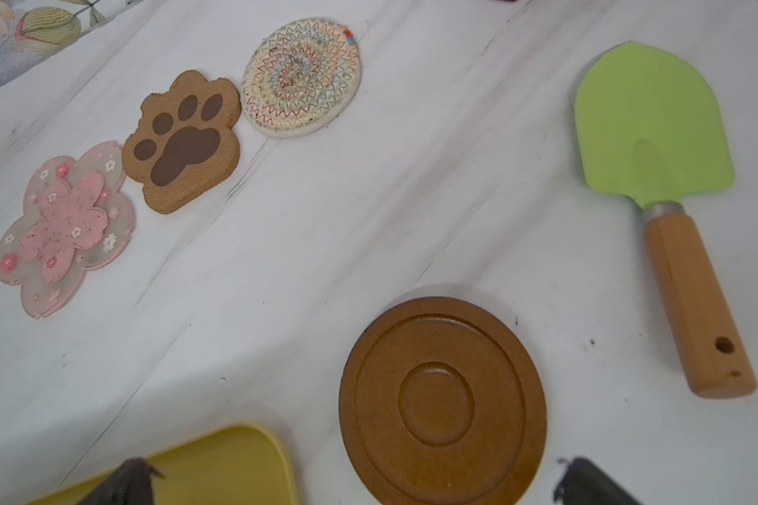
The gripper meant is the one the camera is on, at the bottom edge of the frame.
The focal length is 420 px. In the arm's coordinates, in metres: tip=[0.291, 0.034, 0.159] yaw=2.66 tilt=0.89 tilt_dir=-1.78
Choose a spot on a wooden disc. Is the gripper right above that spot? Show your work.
Wooden disc: at (441, 409)
Going straight down, the gripper lands at: (432, 447)
Error right in the picture ≈ 0.007 m
Error up in the picture ≈ 0.017 m
Picture right, in the arm's axes = (cos(yaw), sin(yaw)) = (cos(2.66), sin(2.66)) = (-0.886, 0.463)
Picture up, in the arm's axes = (-sin(yaw), cos(yaw)) = (-0.463, -0.886)
Move = error right · picture right + error up · picture up = 0.007 · (-0.886, 0.463) + 0.017 · (-0.463, -0.886) = (-0.014, -0.012) m
New position = tip + move = (0.291, 0.034) + (-0.014, -0.012) = (0.277, 0.022) m
Distance to move = √((-0.014)² + (-0.012)²) = 0.018 m
Lined up (within 0.02 m)? 0.018 < 0.02, so yes
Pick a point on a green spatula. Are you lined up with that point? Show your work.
Green spatula: at (655, 118)
Going straight down, the gripper lands at: (432, 447)
Error right in the picture ≈ 0.140 m
Error up in the picture ≈ 0.162 m
Picture right, in the arm's axes = (cos(yaw), sin(yaw)) = (cos(2.66), sin(2.66)) = (-0.886, 0.463)
Picture up, in the arm's axes = (-sin(yaw), cos(yaw)) = (-0.463, -0.886)
Move = error right · picture right + error up · picture up = 0.140 · (-0.886, 0.463) + 0.162 · (-0.463, -0.886) = (-0.199, -0.079) m
New position = tip + move = (0.291, 0.034) + (-0.199, -0.079) = (0.092, -0.045) m
Distance to move = √((-0.199)² + (-0.079)²) = 0.214 m
Lined up (within 0.02 m)? 0.214 ≥ 0.02, so no
